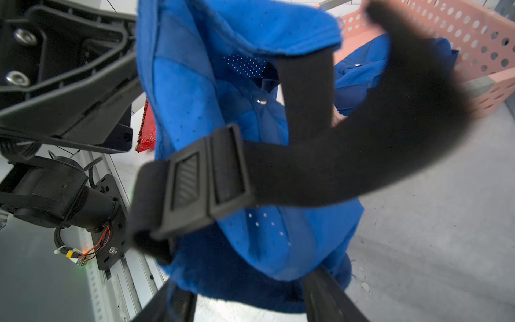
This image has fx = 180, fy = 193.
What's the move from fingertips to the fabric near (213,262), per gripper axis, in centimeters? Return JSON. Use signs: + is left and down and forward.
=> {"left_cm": 1.3, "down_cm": -3.2, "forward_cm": -2.3}
